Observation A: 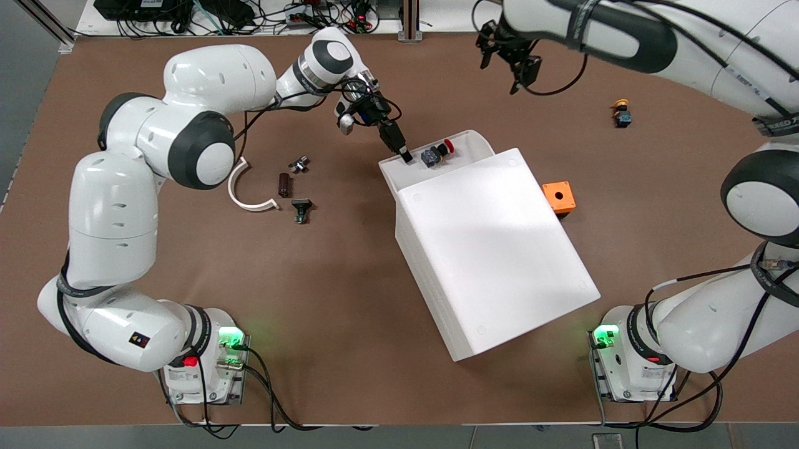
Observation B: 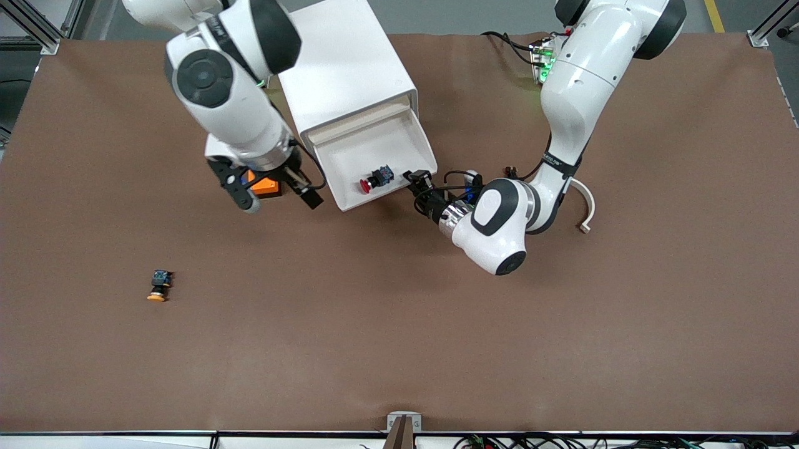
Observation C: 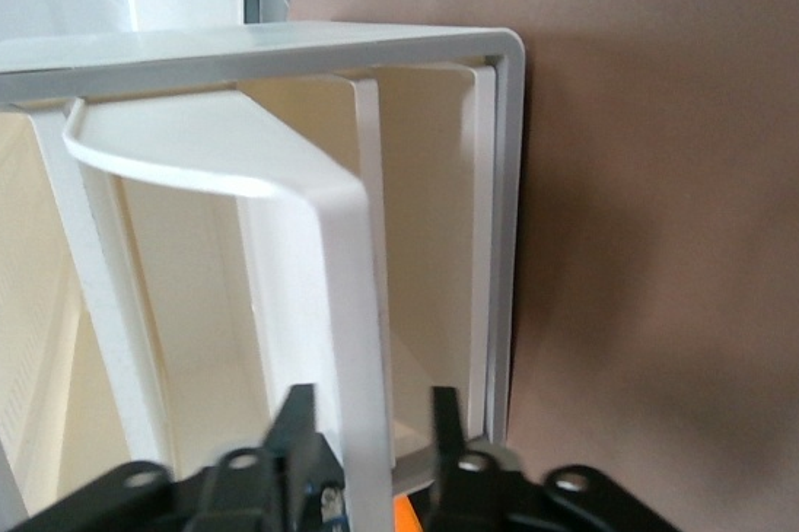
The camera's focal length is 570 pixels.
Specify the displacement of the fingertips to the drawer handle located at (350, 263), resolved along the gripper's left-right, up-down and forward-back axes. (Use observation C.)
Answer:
Left by 0.2 cm / up by 5.6 cm / back by 2.9 cm
